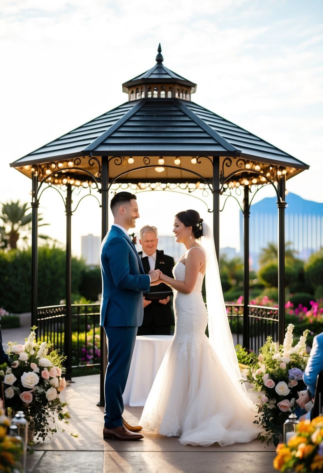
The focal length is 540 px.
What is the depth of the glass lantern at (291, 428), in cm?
374.4
